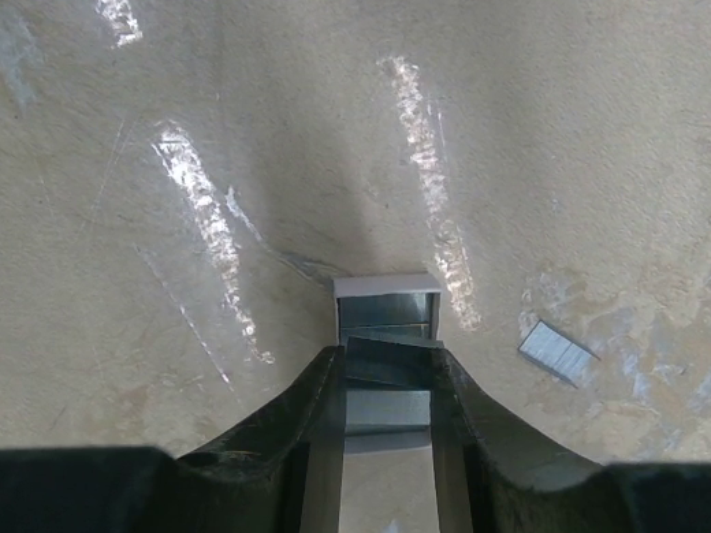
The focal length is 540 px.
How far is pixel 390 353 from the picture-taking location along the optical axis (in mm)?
147

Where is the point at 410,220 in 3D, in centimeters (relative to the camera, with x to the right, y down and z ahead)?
(1.6, -1.3, 15.6)

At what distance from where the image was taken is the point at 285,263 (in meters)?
0.16

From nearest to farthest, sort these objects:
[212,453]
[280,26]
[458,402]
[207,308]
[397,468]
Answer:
1. [212,453]
2. [458,402]
3. [280,26]
4. [207,308]
5. [397,468]

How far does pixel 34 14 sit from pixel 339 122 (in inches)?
2.94

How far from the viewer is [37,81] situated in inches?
5.40

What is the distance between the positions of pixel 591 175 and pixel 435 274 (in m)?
0.06

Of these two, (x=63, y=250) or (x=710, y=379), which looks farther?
(x=710, y=379)

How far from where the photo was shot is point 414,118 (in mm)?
147

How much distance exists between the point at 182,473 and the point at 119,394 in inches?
5.48

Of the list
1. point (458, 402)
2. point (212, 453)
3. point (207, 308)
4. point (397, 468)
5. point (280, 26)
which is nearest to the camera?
point (212, 453)

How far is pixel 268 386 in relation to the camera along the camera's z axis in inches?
6.61

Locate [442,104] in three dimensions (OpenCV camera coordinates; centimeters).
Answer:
(2.4, -4.4, 14.7)

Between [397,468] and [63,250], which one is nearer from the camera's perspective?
[63,250]

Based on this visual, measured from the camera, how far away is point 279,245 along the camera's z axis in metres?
0.15

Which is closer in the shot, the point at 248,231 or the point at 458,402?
the point at 458,402

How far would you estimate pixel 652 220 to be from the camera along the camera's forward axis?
16.3 centimetres

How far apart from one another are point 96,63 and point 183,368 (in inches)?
3.35

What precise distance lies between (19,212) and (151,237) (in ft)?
0.11

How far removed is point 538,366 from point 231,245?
4.15 inches

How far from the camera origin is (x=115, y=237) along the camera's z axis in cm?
15.0

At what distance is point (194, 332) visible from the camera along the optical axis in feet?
0.53

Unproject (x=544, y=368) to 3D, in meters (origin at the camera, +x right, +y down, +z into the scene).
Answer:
(0.064, 0.034, 0.175)
